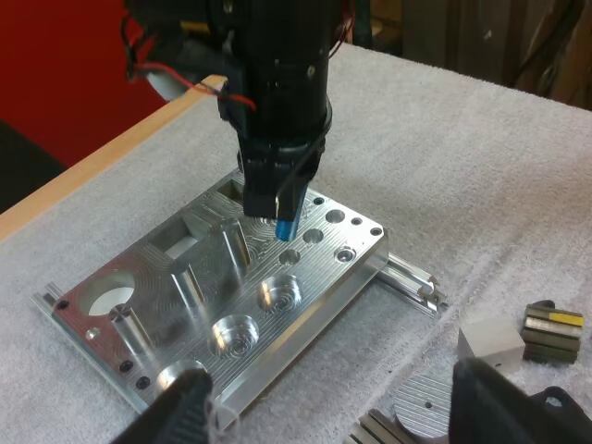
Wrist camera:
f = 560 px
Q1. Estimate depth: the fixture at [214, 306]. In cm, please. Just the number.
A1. 44.8

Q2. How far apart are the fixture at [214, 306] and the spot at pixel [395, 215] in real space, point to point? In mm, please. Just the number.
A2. 218

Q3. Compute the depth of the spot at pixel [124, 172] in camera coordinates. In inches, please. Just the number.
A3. 26.6

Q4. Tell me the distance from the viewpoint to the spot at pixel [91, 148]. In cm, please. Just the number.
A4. 106.1

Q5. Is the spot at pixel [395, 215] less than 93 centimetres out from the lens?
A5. yes

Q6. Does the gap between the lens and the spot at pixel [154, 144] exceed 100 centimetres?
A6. no

